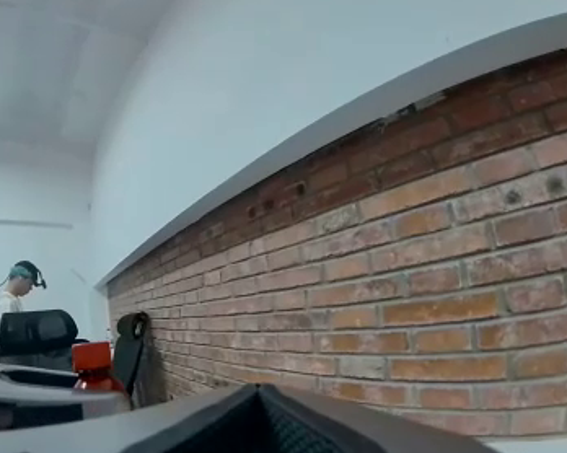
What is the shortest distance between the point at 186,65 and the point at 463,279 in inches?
49.31

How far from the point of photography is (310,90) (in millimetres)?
518

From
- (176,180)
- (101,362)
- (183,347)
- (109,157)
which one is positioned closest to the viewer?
(101,362)

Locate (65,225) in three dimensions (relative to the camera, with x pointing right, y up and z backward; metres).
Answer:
(-2.441, 0.095, -2.195)

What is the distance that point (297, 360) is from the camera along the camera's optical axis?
61.0 cm

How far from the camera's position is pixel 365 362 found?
495 millimetres

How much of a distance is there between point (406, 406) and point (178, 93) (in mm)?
1341

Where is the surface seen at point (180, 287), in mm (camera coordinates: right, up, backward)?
(-488, -282, -1072)

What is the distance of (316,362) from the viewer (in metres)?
0.572

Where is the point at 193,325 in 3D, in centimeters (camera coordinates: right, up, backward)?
(-39.1, -42.4, -96.5)

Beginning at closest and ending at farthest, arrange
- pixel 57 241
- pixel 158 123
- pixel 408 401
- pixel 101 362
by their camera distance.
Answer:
pixel 101 362 → pixel 408 401 → pixel 158 123 → pixel 57 241

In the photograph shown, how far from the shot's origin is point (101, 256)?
177.9 centimetres

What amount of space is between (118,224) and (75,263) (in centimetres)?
140.6

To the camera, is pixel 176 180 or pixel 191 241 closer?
pixel 176 180

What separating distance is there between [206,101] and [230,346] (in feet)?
2.854

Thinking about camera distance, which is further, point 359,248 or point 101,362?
point 359,248

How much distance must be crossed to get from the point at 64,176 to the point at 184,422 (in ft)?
11.642

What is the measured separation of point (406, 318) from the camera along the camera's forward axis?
46.2 cm

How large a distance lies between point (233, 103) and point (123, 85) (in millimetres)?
2156

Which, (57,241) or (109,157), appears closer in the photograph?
(109,157)

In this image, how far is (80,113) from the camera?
211.7 cm

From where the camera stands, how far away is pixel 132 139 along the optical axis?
1399 mm

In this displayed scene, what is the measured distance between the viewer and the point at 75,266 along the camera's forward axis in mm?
2122
